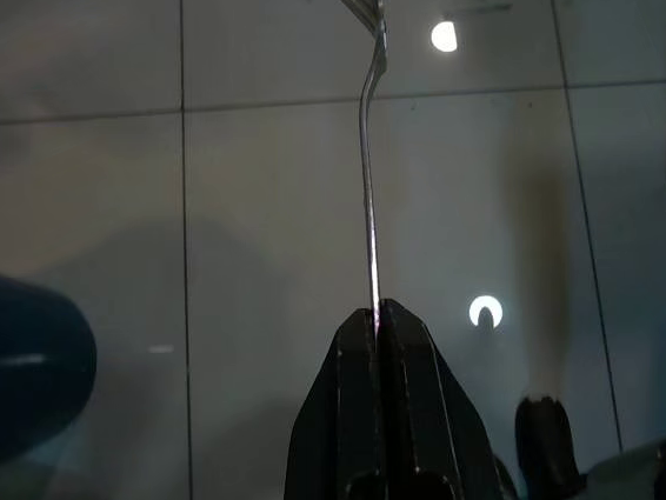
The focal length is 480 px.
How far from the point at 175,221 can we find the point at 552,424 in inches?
23.64

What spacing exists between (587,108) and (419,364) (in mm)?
807

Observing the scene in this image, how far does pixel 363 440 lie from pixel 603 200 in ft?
2.513

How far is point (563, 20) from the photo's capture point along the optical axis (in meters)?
0.781

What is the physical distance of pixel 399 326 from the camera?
91 mm

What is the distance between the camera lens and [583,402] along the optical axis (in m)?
0.658

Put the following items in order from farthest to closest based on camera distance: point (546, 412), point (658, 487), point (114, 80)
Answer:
point (114, 80) → point (546, 412) → point (658, 487)

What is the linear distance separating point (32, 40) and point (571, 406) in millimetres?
1060

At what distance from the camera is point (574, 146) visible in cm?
73.1

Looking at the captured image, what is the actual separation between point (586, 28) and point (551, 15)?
63 millimetres

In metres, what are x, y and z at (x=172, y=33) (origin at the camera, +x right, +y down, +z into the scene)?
(-0.266, -0.358, 0.798)

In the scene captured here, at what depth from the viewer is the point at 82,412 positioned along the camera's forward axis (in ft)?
2.218

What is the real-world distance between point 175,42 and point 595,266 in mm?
744

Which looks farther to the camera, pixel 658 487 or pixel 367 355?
pixel 658 487

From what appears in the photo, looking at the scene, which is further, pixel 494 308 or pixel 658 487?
pixel 494 308

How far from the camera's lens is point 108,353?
2.246ft

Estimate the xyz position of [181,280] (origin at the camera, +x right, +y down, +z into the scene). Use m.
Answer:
(-0.219, 0.045, 0.696)

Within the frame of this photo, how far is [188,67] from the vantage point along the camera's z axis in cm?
77.5

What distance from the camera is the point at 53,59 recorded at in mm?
838

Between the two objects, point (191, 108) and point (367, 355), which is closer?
point (367, 355)

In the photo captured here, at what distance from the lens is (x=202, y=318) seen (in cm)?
68.4

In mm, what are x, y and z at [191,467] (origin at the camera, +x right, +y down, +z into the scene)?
(-195, 300, 654)

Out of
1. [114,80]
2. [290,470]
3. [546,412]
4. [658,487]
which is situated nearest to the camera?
[290,470]
